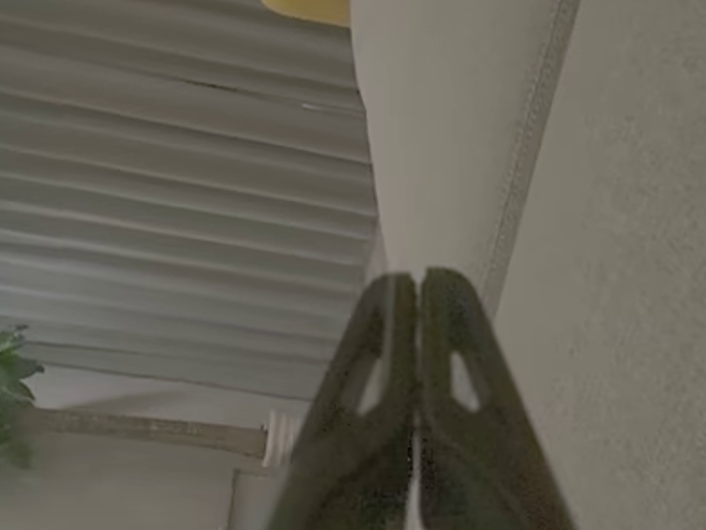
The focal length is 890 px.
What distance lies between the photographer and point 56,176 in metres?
4.102

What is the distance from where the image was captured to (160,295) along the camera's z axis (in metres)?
4.381

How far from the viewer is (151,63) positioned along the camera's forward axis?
3.896 m

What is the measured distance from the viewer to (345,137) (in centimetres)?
404.8

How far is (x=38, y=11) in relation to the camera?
3788mm

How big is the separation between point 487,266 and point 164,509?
3.310 metres

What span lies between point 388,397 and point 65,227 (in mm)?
4341

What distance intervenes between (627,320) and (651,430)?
42 millimetres

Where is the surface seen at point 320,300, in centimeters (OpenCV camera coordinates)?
(-15.6, 17.6, 441.9)

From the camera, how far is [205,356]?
14.903ft

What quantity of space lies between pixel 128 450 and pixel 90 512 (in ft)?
1.198

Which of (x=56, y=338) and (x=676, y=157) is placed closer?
(x=676, y=157)

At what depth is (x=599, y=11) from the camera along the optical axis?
0.376 metres

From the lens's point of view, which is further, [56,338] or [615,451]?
[56,338]

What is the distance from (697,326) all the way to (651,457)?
0.045m

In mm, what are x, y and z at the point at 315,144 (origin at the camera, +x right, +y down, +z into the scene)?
(-171, -556, 4079)

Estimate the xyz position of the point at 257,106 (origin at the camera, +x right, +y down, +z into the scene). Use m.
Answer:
(-0.425, -0.714, 3.998)

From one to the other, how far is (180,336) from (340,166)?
1197mm

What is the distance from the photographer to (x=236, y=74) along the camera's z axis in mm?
3931

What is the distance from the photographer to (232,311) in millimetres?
4434
